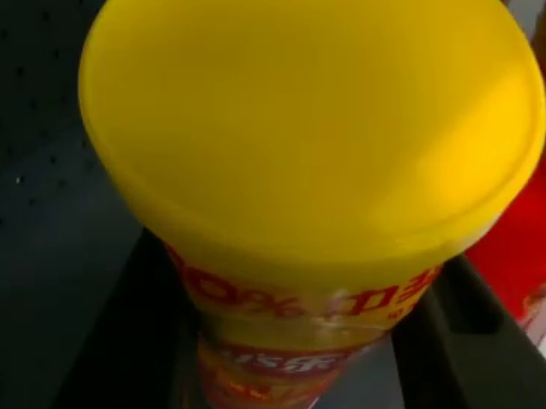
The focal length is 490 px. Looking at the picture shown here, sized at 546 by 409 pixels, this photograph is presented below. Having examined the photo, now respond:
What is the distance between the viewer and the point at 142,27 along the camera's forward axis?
66 millimetres

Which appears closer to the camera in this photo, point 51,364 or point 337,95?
point 337,95

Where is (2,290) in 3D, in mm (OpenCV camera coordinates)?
(-179, 57, 313)

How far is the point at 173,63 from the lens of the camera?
6.4 cm

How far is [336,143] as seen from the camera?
6.2cm

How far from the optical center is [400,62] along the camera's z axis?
0.067 metres

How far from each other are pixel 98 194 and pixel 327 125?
338 millimetres

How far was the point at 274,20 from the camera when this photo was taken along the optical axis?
6.9 centimetres

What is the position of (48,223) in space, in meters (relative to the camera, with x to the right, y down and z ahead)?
(-0.164, 0.014, 0.350)

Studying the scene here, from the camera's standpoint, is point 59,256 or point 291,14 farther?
point 59,256

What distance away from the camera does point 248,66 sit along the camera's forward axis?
2.57 inches

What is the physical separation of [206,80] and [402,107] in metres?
0.026

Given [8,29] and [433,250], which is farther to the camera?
[8,29]

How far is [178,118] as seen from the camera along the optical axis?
0.061m

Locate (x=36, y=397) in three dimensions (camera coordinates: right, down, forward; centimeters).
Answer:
(-13.4, 11.0, 26.9)

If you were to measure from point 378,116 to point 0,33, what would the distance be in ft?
0.949

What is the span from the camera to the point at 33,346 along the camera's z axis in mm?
289

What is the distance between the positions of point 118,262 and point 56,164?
87 millimetres

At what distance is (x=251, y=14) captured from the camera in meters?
0.069

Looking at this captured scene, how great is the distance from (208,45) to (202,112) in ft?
0.036
